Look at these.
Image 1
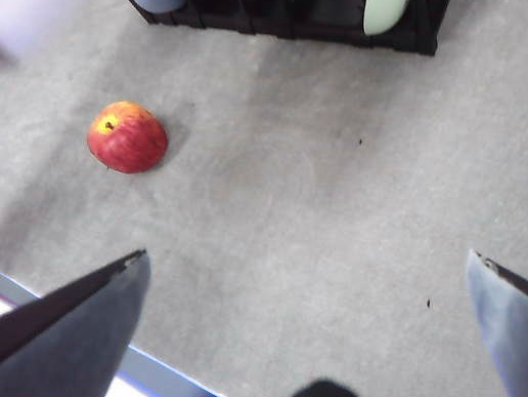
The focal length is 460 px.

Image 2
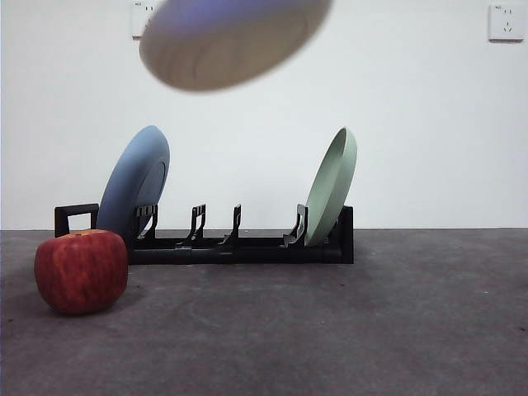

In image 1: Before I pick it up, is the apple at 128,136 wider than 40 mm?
yes
